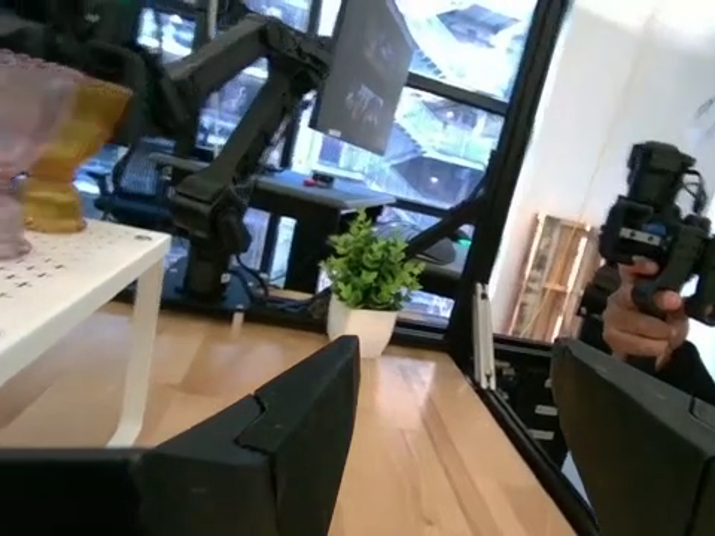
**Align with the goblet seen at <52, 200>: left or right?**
Left

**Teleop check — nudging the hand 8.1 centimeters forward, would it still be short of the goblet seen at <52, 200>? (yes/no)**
Yes

